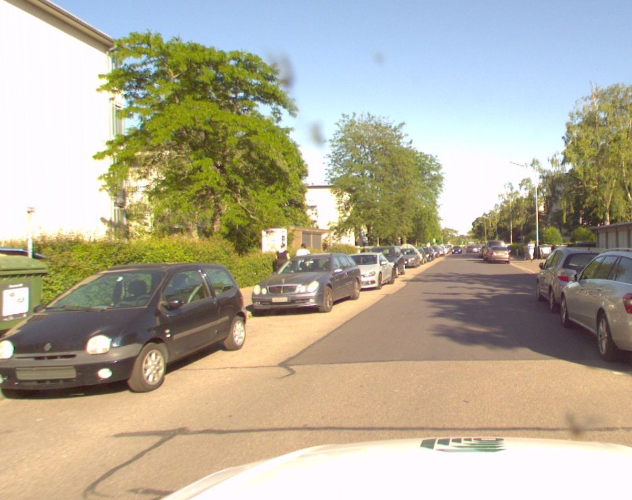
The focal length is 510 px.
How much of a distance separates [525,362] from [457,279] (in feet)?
53.3

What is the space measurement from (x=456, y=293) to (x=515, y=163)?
31828 mm

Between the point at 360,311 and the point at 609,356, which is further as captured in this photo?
the point at 360,311

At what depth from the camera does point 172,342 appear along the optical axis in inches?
275

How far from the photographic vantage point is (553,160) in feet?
209

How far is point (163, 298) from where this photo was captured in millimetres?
7011

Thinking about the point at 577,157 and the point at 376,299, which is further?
the point at 577,157

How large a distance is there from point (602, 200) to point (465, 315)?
135ft

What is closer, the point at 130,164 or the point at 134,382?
the point at 134,382

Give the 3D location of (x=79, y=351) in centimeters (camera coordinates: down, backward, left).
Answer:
(104, -620, 233)

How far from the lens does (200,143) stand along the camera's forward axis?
25.6 metres

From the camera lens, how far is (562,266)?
10492 millimetres

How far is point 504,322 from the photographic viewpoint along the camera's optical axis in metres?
9.51

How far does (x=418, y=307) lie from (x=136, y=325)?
305 inches

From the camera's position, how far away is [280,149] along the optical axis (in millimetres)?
24541

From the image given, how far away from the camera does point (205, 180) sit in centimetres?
2248

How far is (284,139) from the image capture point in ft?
81.3

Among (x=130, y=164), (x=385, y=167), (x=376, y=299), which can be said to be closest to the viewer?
(x=376, y=299)

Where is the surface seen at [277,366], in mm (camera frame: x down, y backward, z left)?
(1529, -7215, 444)

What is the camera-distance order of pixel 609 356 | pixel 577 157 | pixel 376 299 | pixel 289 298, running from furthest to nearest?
pixel 577 157, pixel 376 299, pixel 289 298, pixel 609 356

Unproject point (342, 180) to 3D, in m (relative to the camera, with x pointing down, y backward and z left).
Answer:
(-8.01, -60.98, -3.41)

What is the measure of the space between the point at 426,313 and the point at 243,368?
5231mm

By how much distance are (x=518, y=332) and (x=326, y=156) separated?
60.4 m
